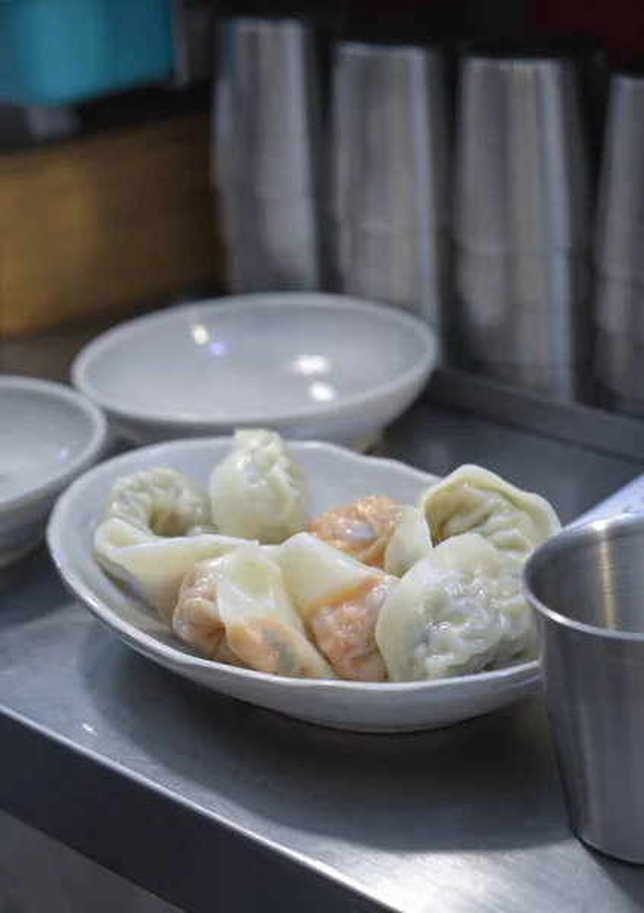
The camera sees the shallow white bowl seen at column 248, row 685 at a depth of eight hundred forty-two millimetres.
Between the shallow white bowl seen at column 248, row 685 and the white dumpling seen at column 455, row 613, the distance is seventy-seven millimetres.
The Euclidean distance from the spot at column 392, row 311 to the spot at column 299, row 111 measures one hundred eighteen millimetres.
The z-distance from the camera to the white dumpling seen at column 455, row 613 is eight hundred thirty-five millimetres.
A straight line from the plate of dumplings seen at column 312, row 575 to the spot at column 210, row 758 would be seventy-seven millimetres long.
